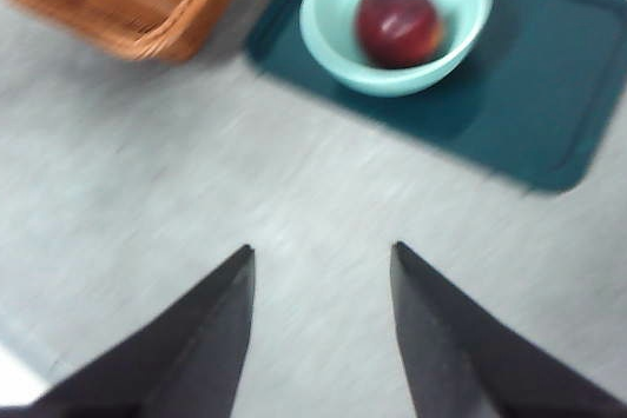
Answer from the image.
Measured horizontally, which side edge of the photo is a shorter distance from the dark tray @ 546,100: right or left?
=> Right.
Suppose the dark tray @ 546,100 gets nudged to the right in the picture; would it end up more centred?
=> No.
